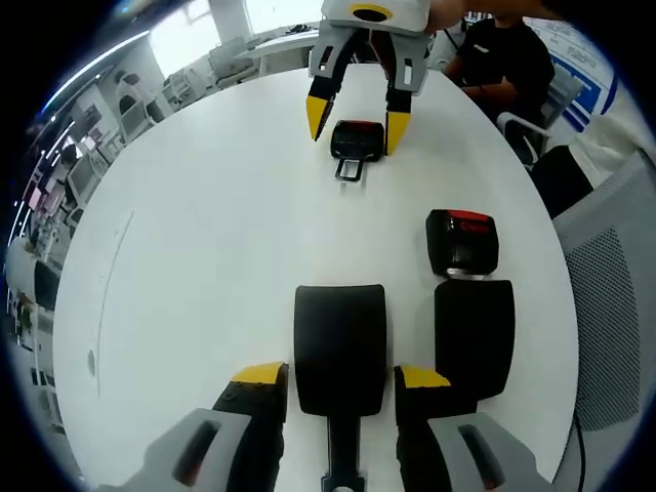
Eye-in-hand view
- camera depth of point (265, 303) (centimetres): 14
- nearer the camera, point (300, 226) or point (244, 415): point (244, 415)
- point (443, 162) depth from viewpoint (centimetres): 19
